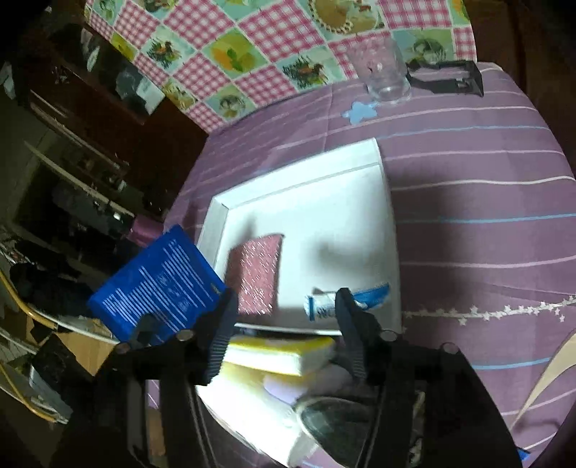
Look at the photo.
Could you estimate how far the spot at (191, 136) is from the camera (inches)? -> 28.0 in.
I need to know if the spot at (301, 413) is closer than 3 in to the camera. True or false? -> False.
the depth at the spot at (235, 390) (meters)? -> 0.154 m.
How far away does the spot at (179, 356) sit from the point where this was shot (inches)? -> 2.6 in.
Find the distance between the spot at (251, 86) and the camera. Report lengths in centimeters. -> 44.4 cm.
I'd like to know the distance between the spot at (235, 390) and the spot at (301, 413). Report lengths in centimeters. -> 8.4 cm.
